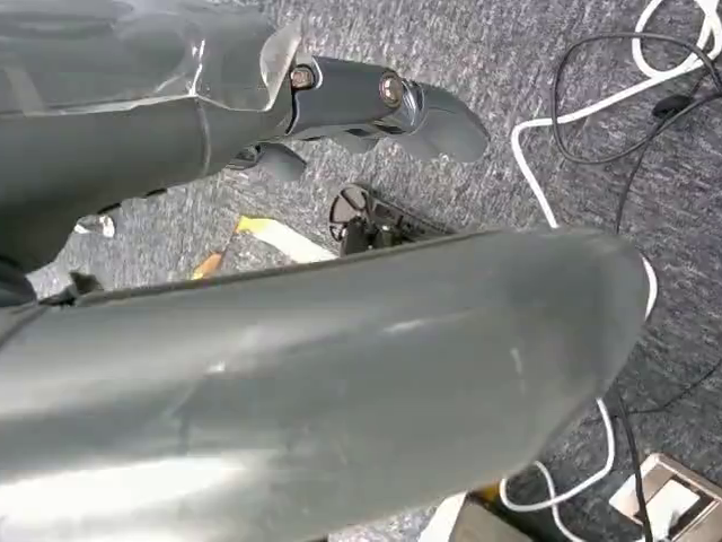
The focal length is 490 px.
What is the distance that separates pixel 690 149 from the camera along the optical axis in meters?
0.530

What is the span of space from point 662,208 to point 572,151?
0.119 m

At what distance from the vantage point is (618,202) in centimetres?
58.0

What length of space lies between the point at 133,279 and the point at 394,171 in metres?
0.723

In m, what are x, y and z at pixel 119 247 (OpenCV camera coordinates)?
(-0.556, -0.053, 1.115)

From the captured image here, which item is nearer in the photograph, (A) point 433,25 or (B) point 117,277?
(A) point 433,25

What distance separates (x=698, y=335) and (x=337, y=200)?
1.659 ft

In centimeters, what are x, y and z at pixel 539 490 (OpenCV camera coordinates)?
(27.3, 33.5, 74.4)

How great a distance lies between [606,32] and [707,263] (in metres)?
0.282

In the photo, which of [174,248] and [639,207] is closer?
[639,207]

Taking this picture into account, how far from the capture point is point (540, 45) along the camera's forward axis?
0.573 meters

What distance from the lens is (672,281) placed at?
1.889 feet

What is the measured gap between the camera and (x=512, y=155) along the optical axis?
625 mm

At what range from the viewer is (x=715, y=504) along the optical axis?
62.2 cm

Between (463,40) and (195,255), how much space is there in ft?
2.128

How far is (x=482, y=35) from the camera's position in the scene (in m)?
0.602

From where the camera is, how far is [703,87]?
19.99 inches

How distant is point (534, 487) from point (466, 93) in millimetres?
586

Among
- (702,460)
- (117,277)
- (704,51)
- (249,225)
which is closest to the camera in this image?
(704,51)

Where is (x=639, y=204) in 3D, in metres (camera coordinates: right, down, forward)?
(0.323, -0.077, 0.570)

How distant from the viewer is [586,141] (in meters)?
0.578

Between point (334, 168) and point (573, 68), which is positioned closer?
point (573, 68)

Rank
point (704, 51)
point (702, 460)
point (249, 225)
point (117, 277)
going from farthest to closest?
point (117, 277), point (249, 225), point (702, 460), point (704, 51)
